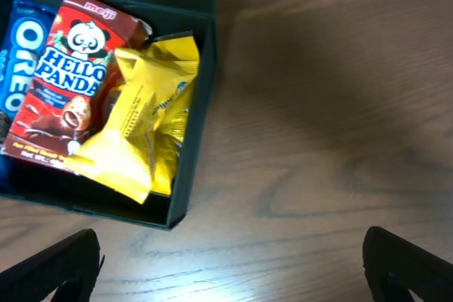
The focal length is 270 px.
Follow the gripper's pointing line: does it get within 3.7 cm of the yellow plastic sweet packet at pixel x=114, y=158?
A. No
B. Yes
A
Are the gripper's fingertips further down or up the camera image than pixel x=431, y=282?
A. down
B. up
B
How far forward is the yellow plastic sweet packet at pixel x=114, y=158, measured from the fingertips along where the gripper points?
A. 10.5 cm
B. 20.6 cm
A
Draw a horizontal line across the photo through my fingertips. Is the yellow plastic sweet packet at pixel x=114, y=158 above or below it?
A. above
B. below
A
